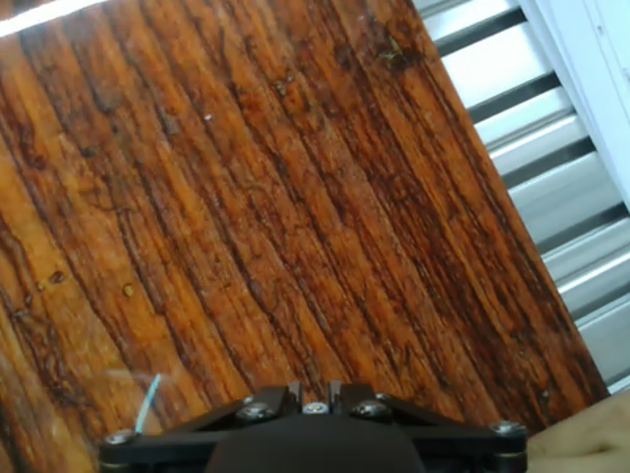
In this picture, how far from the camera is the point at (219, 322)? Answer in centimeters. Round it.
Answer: About 29 cm.
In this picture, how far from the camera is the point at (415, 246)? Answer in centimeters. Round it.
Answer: About 30 cm.
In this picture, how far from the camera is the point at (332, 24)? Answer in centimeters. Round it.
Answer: About 30 cm.
